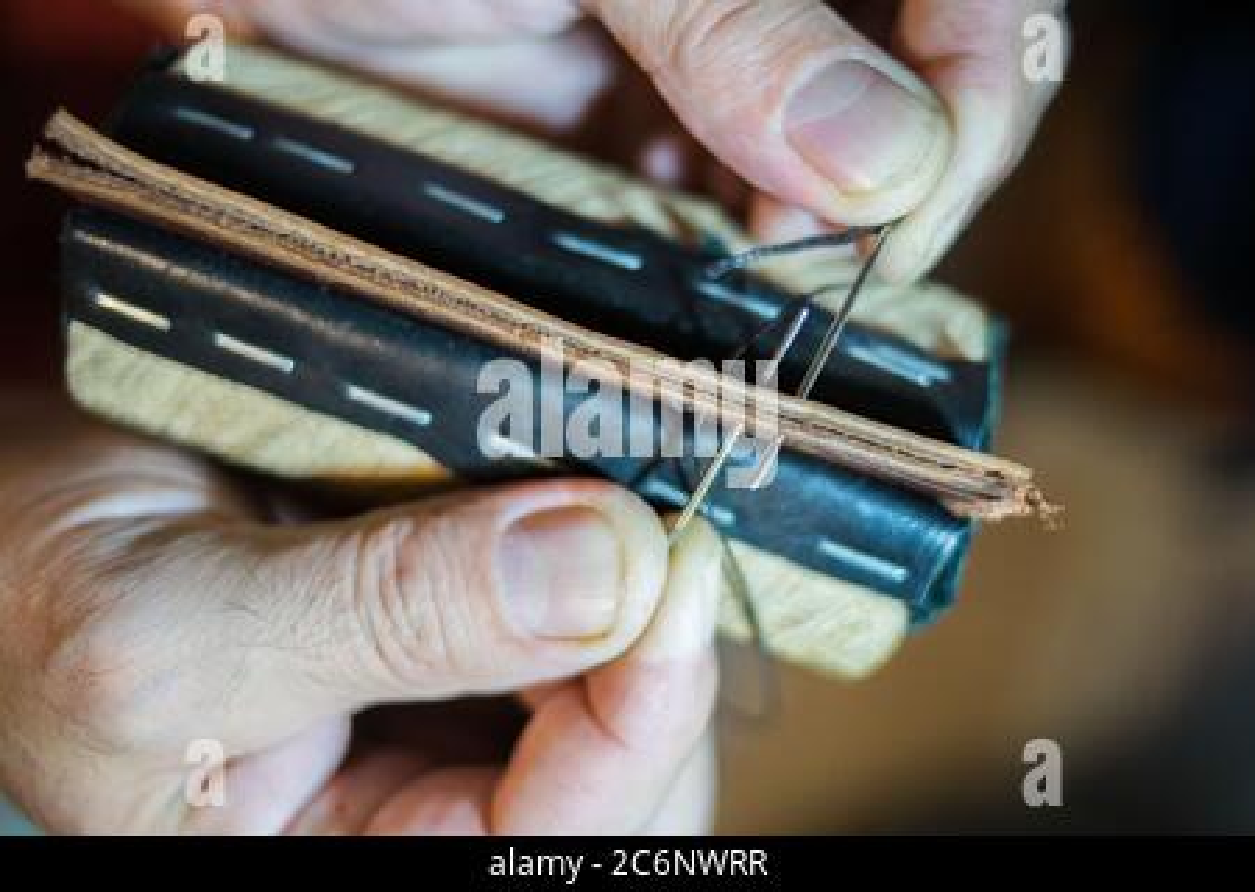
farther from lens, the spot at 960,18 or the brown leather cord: The spot at 960,18
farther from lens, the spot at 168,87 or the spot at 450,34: The spot at 450,34
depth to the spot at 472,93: 30.9 cm
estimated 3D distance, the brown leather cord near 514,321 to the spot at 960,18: 8.7 cm
